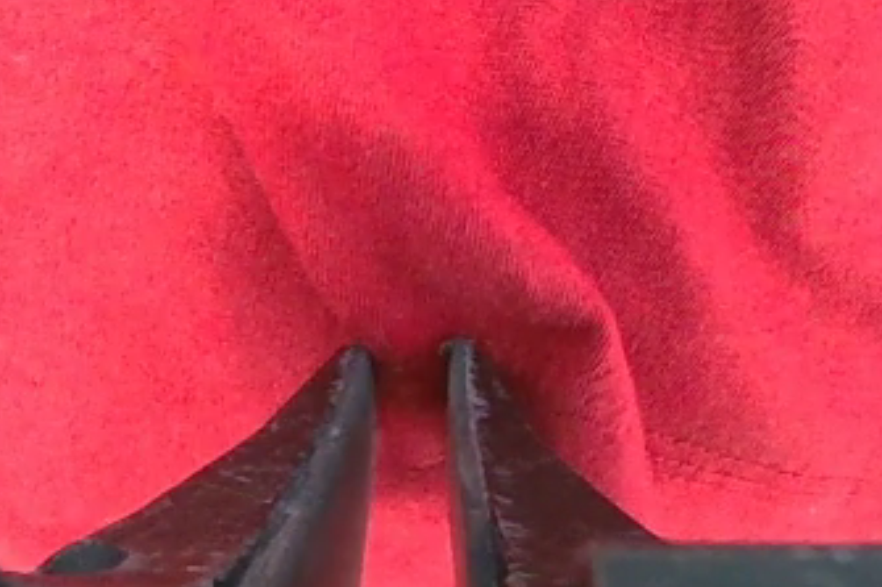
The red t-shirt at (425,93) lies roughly 4 centimeters from the fingertips.
